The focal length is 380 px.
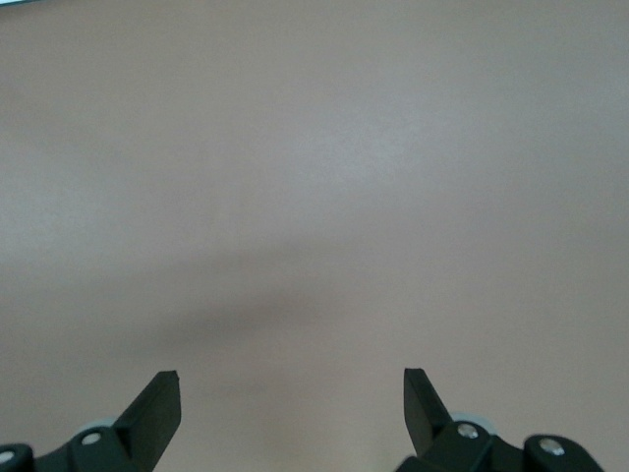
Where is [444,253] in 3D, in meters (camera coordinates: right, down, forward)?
(0.205, 0.025, 0.610)

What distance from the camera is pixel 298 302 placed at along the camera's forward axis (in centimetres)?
62.3

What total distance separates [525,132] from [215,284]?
54.5 cm

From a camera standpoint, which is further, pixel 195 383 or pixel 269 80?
pixel 195 383

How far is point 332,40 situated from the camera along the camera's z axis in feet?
1.87

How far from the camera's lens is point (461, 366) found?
0.63m

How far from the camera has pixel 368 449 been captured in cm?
65.4

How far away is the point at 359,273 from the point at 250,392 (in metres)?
0.28

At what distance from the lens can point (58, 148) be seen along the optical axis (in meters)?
0.60

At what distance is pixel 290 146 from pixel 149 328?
38.0 cm

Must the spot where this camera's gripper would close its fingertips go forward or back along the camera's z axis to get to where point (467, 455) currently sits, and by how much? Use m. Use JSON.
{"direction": "back", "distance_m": 0.070}

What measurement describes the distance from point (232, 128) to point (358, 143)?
196mm

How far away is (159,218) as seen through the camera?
1.995 ft

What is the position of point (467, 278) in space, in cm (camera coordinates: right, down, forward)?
(24.4, 6.7, 61.5)

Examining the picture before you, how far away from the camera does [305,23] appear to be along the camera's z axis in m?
0.57

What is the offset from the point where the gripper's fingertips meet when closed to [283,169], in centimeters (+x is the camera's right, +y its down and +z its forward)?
(-4.2, -16.6, 43.3)

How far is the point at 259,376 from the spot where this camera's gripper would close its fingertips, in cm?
51.3

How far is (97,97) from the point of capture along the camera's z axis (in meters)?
0.58

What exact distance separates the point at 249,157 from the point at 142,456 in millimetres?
516

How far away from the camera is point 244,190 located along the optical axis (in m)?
0.60

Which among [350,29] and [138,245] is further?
[138,245]

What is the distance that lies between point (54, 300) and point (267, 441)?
0.43 metres

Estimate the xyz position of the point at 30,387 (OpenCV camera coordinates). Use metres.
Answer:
(-0.489, 0.257, 0.645)

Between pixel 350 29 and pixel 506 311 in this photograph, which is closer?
pixel 350 29

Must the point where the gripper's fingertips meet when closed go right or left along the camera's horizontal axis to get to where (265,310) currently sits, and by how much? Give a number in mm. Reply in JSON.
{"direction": "left", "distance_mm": 73}
